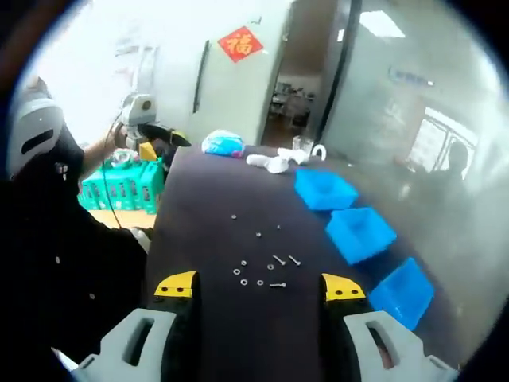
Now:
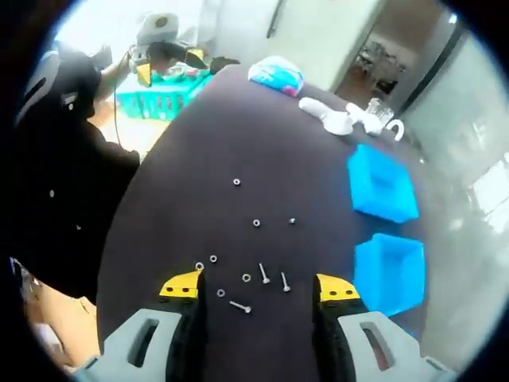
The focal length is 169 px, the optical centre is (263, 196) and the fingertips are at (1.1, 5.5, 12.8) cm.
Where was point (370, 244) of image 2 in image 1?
[333, 220]
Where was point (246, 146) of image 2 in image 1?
[227, 196]
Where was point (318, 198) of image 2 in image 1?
[286, 211]
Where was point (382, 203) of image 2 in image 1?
[328, 197]
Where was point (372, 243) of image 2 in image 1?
[334, 218]
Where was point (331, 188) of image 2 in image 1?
[290, 204]
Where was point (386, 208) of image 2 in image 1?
[332, 199]
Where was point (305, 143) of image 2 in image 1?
[262, 185]
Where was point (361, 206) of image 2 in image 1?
[315, 206]
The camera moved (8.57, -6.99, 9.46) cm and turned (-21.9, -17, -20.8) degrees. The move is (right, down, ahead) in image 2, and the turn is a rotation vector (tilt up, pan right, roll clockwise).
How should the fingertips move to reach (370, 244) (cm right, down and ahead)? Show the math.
In image 1: (333, 220)
Lens distortion: too large to triangulate
Depth by eye ≈ 20.1 cm
Right of the camera ≈ 15.4 cm
Down from the camera ≈ 7.0 cm
Offset = (right, down, depth) − fingertips = (15.4, 7.0, 20.1) − (1.1, 5.5, 12.8) = (14.3, 1.5, 7.3) cm
Between the fingers? no
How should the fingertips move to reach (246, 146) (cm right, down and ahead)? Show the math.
In image 1: (227, 196)
Lens distortion: small
Without the rotation = (227, 196) rotated by (21.9, 17, 20.8) degrees = (291, 125)
Shift in x = 291 − 246 = 45 px
Pixels from centre = 291 − 263 = 28 px
Depth = (focal length × move right − pixels from centre × move ahead) ÷ shift = (169 × 8.57 − 28 × 9.46) ÷ 45 = (1448.33 − 264.88) ÷ 45 = 1183.45 ÷ 45 = 26.3 cm
Right of the camera ≈ -2.6 cm
Down from the camera ≈ -8.1 cm
Offset = (right, down, depth) − fingertips = (-2.6, -8.1, 26.3) − (1.1, 5.5, 12.8) = (-3.7, -13.6, 13.5) cm
Between the fingers? no
